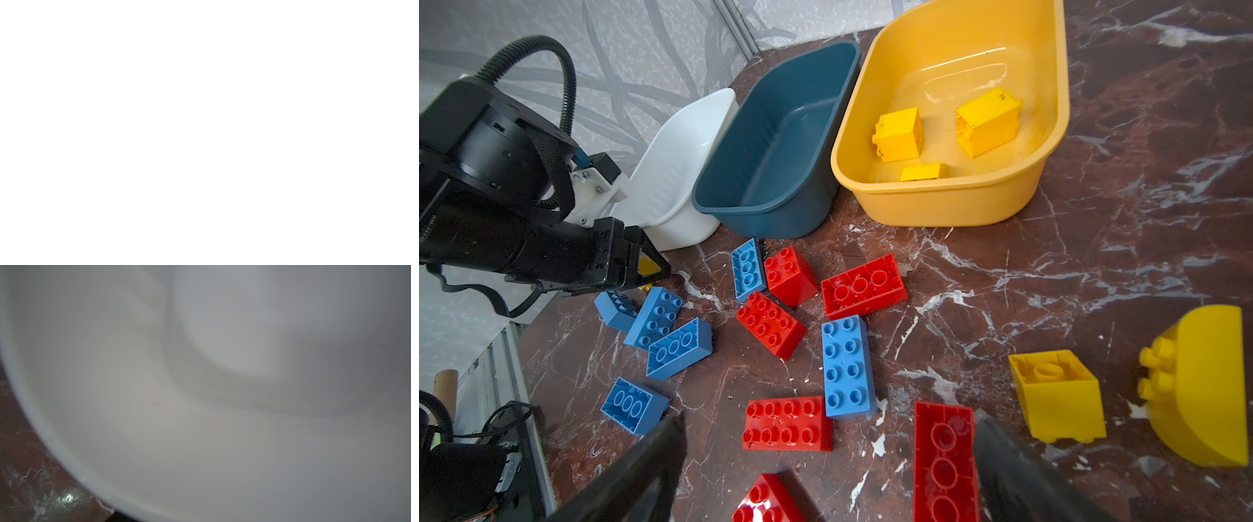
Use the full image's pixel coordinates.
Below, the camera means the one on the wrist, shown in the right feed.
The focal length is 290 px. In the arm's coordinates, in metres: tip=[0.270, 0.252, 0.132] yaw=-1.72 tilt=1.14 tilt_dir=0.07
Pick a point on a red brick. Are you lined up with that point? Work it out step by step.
Red brick: at (944, 460)
Spot straight below the gripper: (905, 457)
Gap right in the picture ≈ 0.025 m
Gap up in the picture ≈ -0.003 m
Picture right, in the arm's axes = (cos(yaw), sin(yaw)) = (cos(-1.72), sin(-1.72)) = (-0.149, -0.989)
Picture up, in the arm's axes = (-sin(yaw), cos(yaw)) = (0.989, -0.149)
Move = gap right × picture right + gap up × picture up = 0.025 × (-0.149, -0.989) + (-0.003) × (0.989, -0.149) = (-0.007, -0.024) m
Target = tip + move = (0.270, 0.252) + (-0.007, -0.024) = (0.263, 0.228) m
Length of the move = √((-0.007)² + (-0.024)²) = 0.025 m
Lined up (within 0.02 m)? 0.025 ≥ 0.02, so no
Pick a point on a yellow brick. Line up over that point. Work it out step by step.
Yellow brick: at (648, 267)
Spot straight below the gripper: (905, 457)
Gap right in the picture ≈ -0.267 m
Gap up in the picture ≈ 0.190 m
Picture right, in the arm's axes = (cos(yaw), sin(yaw)) = (cos(-1.72), sin(-1.72)) = (-0.149, -0.989)
Picture up, in the arm's axes = (-sin(yaw), cos(yaw)) = (0.989, -0.149)
Move = gap right × picture right + gap up × picture up = -0.267 × (-0.149, -0.989) + 0.190 × (0.989, -0.149) = (0.228, 0.236) m
Target = tip + move = (0.270, 0.252) + (0.228, 0.236) = (0.498, 0.488) m
Length of the move = √(0.228² + 0.236²) = 0.328 m
Lined up to begin with (within 0.02 m)? 0.328 ≥ 0.02, so no
